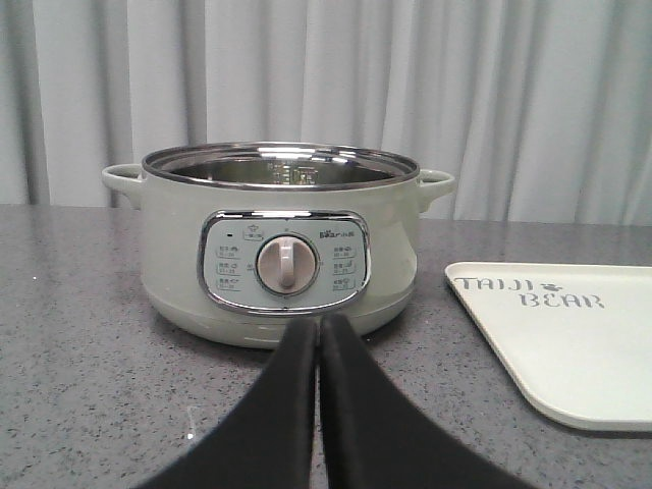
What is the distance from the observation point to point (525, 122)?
0.767 m

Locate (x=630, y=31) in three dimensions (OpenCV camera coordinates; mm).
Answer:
(457, -279, 735)

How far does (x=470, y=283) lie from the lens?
526 millimetres

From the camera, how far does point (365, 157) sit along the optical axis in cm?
52.5

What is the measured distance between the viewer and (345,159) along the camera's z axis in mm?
537

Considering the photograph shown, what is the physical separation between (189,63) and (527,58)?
50.0 cm

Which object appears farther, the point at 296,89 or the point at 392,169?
the point at 296,89

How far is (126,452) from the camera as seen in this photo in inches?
11.25

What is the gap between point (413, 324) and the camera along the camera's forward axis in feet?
1.462

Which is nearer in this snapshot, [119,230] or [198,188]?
[198,188]

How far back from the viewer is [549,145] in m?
0.762

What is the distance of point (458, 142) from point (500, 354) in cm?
46.7

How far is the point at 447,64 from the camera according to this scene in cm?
75.6

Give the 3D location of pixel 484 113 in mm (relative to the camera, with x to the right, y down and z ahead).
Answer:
(250, -161, 745)

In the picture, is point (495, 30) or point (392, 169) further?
point (495, 30)

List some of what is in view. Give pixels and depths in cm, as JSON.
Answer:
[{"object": "pot", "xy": [280, 245], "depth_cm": 33.0}, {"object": "tray", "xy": [571, 336], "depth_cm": 42.3}]

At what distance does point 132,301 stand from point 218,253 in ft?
0.585

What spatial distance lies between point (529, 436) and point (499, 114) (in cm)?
56.4
